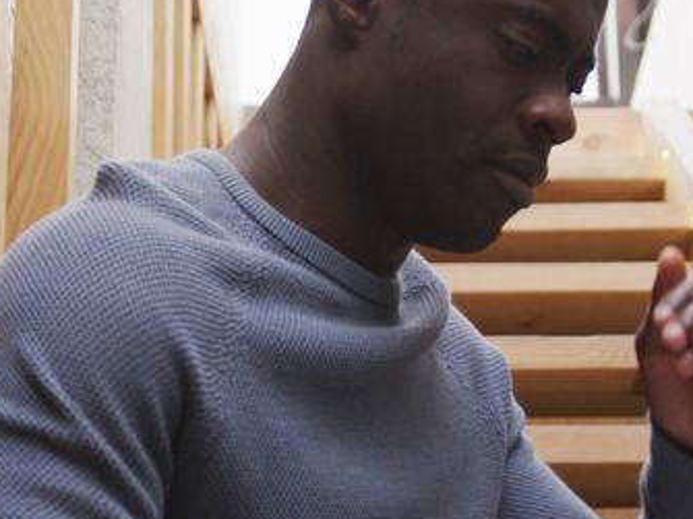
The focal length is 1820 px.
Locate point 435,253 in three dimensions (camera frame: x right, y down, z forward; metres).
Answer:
(0.17, -0.01, 3.58)

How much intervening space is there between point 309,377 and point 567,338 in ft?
6.21

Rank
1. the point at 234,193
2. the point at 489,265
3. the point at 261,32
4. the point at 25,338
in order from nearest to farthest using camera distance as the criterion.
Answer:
the point at 25,338 → the point at 234,193 → the point at 489,265 → the point at 261,32

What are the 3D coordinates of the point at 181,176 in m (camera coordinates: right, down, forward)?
(-0.11, -0.06, 1.26)

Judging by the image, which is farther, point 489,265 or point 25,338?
point 489,265

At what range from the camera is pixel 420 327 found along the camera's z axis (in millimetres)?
1281

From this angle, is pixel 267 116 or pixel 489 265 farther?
pixel 489 265

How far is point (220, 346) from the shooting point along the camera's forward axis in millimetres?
1109

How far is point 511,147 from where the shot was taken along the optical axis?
1287 millimetres

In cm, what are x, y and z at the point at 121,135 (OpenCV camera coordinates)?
(-28, -15, 225)

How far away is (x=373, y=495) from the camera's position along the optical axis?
3.83ft

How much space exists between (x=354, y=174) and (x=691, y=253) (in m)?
2.46

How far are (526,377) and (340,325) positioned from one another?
5.66 ft

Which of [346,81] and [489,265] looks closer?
[346,81]

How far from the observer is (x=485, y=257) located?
371 centimetres

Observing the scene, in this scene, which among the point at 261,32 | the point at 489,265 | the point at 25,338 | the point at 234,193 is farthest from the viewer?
the point at 261,32

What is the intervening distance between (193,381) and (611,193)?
3031 mm

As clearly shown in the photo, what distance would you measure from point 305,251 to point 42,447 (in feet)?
1.00

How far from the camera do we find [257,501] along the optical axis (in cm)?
110

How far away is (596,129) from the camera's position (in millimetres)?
4397

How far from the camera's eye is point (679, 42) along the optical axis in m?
6.09

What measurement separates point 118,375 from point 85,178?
91cm

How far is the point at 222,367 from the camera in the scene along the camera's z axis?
1.10 meters
